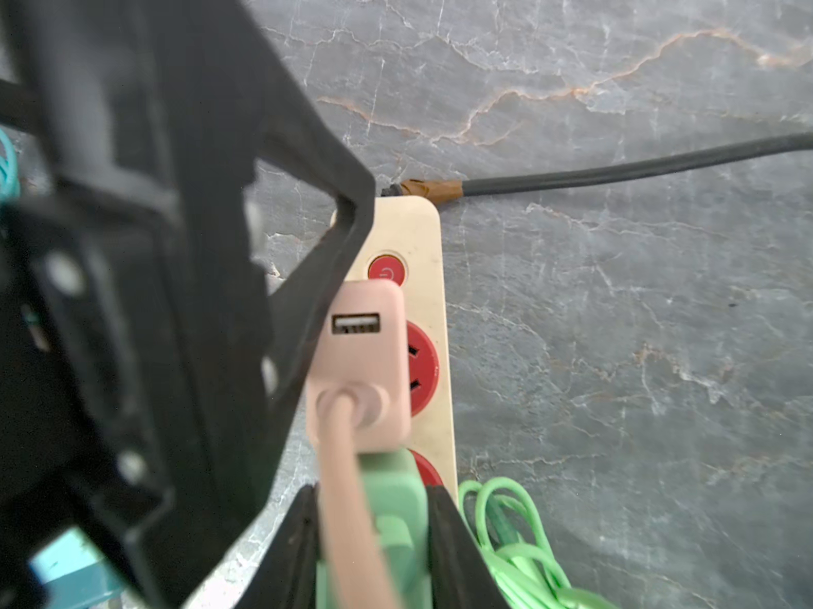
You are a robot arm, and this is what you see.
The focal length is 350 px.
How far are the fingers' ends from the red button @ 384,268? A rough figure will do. approximately 3 inches
